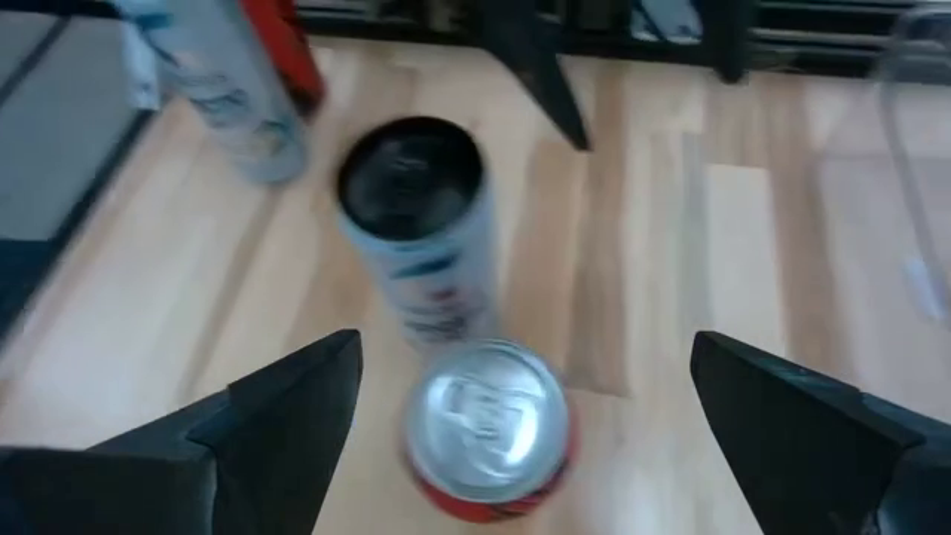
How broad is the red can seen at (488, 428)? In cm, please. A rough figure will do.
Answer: About 6 cm, judging by the image.
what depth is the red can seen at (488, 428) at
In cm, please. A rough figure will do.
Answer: About 16 cm.
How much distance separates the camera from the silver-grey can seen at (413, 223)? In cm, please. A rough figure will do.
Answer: 17 cm or so.
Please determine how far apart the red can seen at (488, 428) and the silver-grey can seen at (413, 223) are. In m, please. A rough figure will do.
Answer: Estimated: 0.07 m.
